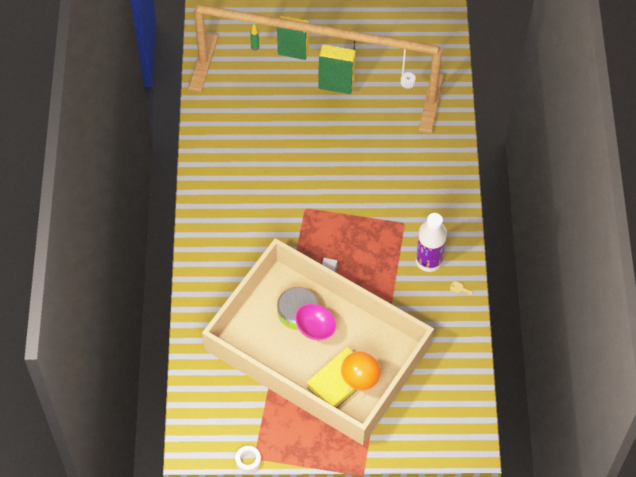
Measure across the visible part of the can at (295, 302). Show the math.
Physical size: about 8.7 cm
Endpoints: (281, 321), (307, 289)
Size in the image = sqrt((307 - 281)^2 + (321 - 289)^2) = 41 px
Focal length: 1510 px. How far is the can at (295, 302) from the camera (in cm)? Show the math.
Depth = focal length * physical size / size in the image = 1510 * 8.7 / 41 = 320.4 cm
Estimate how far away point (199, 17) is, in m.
3.263
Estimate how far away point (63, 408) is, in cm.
272.6
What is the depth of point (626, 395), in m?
2.740
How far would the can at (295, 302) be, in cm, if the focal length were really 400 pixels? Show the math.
Depth = focal length * physical size / size in the image = 400 * 8.7 / 41 = 84.9 cm
